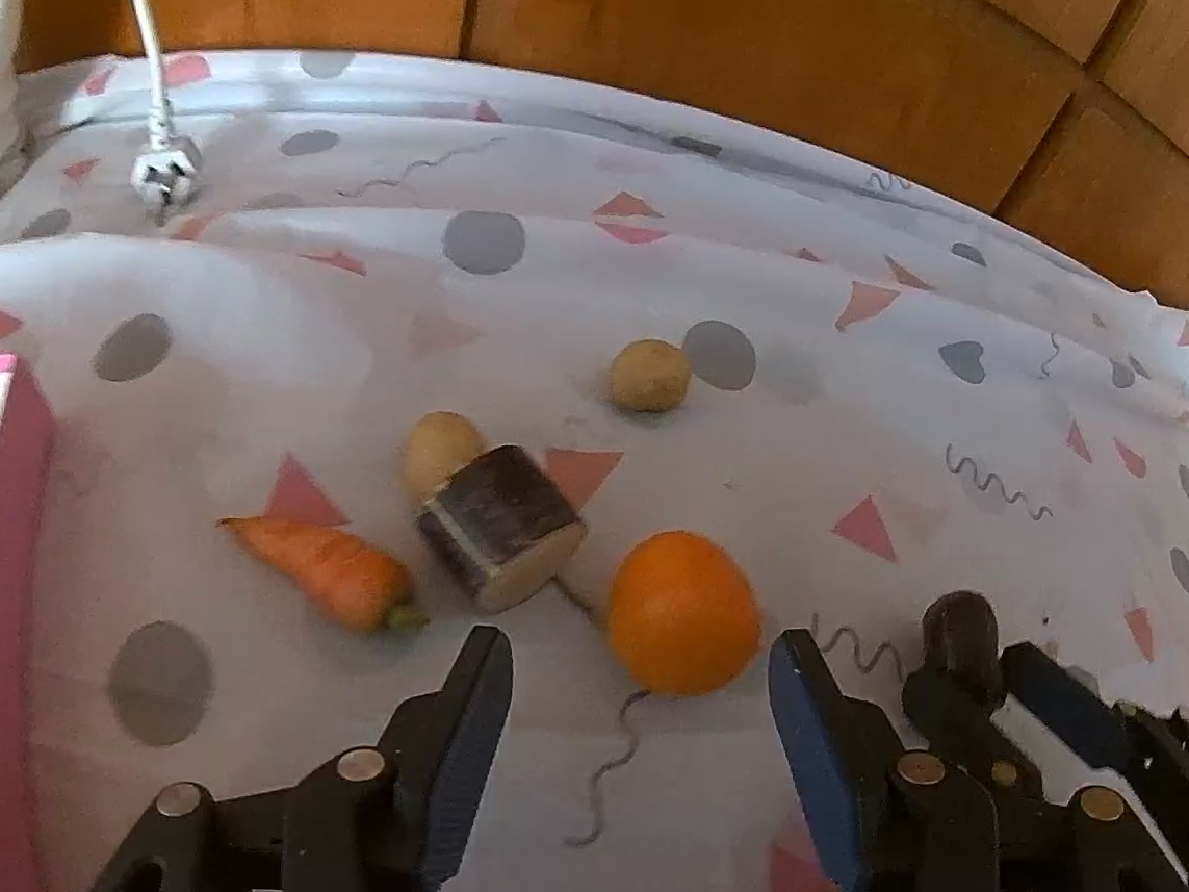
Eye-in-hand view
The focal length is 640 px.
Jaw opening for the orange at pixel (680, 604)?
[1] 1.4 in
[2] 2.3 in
1
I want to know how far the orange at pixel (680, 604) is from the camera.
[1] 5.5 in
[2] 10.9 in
1
